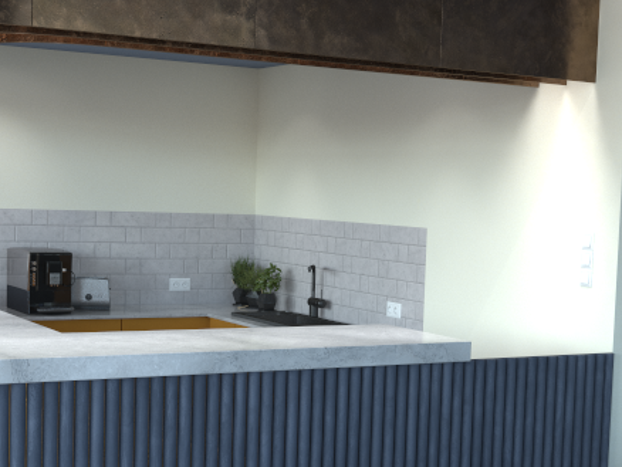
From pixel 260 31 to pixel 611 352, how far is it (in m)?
2.07

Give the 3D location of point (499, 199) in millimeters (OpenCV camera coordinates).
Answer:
(927, -167, 6179)

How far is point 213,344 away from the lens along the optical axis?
468 centimetres

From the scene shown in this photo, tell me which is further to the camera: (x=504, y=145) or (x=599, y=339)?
(x=504, y=145)

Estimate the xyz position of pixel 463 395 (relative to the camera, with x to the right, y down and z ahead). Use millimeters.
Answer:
(618, 655, 5049)

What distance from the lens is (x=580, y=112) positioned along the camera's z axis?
18.6 feet

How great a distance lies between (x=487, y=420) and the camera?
16.7 feet

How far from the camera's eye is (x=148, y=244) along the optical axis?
27.0ft

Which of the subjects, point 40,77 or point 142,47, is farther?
point 40,77

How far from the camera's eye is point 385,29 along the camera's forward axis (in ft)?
16.5

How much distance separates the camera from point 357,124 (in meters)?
7.40

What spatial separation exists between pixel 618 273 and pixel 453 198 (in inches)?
51.0

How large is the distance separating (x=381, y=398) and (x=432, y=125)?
2.25 m

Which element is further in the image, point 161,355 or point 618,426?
point 618,426

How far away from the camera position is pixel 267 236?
8.41m

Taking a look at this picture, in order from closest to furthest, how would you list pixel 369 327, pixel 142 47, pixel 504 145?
pixel 142 47 → pixel 369 327 → pixel 504 145

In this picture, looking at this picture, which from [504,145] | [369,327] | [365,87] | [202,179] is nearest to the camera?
[369,327]

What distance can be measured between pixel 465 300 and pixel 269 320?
1.38 meters

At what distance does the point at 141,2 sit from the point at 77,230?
3644 millimetres

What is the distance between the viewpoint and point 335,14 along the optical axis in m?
4.93

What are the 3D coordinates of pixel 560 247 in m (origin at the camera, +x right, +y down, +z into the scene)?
(1.15, 0.07, 5.76)

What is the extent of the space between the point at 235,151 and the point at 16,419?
14.7ft

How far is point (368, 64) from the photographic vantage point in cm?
524
